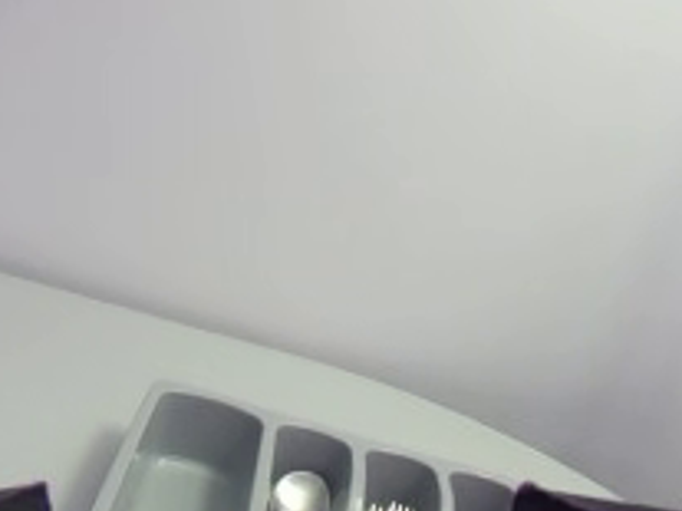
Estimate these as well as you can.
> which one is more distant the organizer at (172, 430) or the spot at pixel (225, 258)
spot at pixel (225, 258)
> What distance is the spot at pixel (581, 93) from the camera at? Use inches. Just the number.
30.6
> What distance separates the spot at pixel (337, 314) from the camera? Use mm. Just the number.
816
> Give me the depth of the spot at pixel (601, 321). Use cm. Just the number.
85.0
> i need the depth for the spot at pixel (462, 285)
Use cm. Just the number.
82.1
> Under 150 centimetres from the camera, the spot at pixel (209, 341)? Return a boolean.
true
